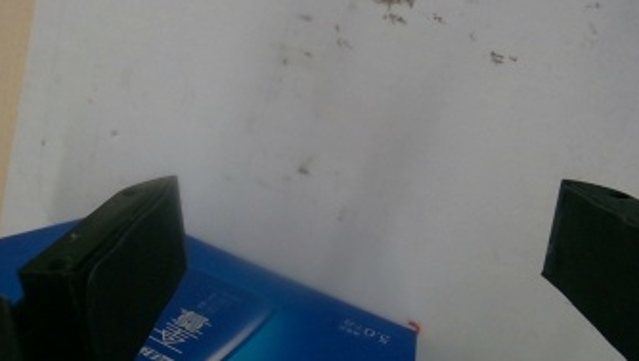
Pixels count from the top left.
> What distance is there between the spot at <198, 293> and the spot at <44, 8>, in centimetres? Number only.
25.7
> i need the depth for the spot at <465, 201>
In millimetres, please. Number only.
271
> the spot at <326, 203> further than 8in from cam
yes
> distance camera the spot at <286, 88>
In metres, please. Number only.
0.288
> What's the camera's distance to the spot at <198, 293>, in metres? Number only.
0.249
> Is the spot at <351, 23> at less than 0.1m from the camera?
no
